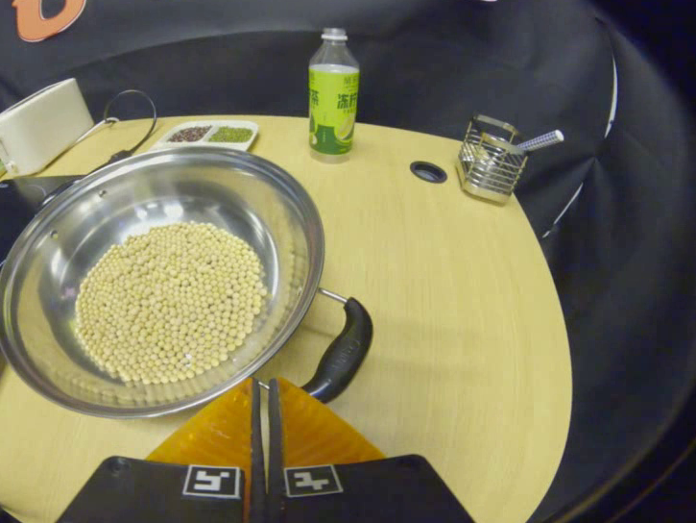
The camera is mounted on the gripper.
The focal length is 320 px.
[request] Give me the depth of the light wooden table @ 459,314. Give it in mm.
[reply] Around 271 millimetres.
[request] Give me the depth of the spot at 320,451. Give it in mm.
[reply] Around 84 millimetres.
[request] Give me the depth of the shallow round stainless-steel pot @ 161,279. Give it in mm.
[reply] Around 230 millimetres.
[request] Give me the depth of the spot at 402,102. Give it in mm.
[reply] Around 586 millimetres.
